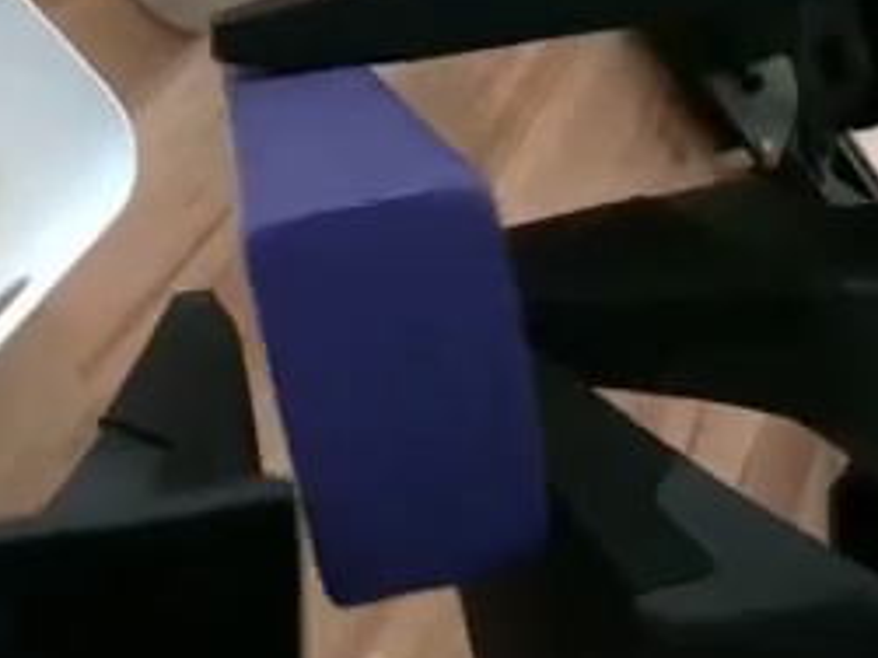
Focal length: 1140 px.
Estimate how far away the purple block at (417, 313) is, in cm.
7.6
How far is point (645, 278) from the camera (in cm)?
14.5
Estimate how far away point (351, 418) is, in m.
0.076
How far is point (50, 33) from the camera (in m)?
0.275
